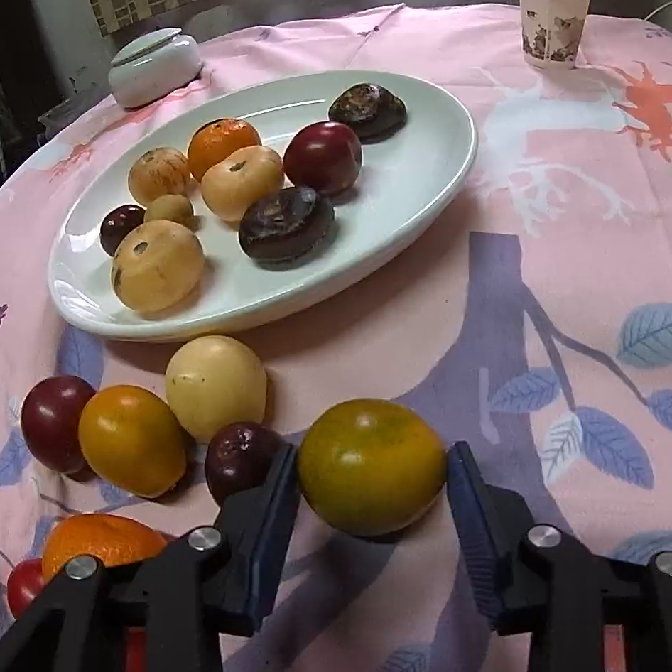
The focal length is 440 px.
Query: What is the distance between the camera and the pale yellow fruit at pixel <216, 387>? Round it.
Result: around 13 cm
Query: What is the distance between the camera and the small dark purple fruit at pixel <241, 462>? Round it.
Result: around 12 cm
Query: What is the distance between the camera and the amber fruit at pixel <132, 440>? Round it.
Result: around 12 cm
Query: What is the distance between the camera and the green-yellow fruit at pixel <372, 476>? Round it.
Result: around 10 cm
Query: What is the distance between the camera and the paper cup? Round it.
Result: around 29 cm
